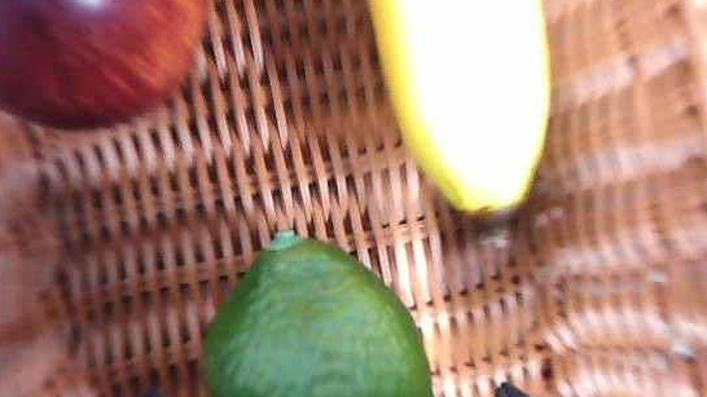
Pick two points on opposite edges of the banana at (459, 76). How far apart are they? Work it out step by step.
Real size: about 3.9 cm
Edge pixels: (388, 88), (549, 62)
Size in pixels = sqrt((549 - 388)^2 + (88 - 62)^2) = 163 px
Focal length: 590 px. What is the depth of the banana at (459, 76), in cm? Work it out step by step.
Depth = focal length * real size / size in pixels = 590 * 3.9 / 163 = 14.1 cm
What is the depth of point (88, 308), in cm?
17.0
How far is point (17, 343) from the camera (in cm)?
15.2
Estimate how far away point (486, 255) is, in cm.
17.7
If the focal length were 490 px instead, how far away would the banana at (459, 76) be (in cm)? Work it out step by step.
Depth = focal length * real size / size in pixels = 490 * 3.9 / 163 = 11.7 cm
